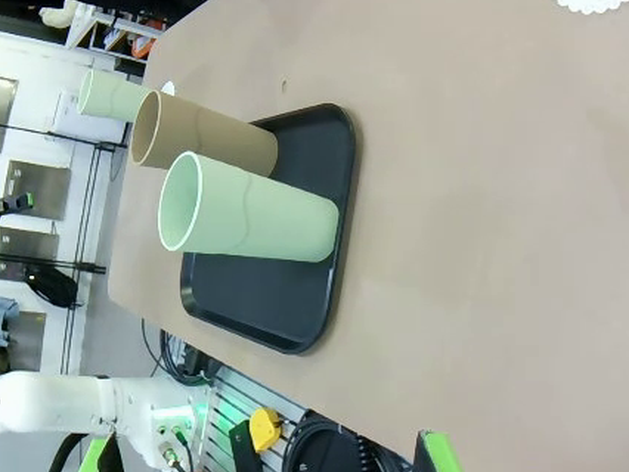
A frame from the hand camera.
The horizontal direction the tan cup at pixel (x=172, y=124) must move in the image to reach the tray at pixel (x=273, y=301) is right.
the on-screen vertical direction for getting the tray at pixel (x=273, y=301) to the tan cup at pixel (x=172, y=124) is up
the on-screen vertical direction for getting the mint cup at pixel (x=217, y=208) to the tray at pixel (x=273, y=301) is down
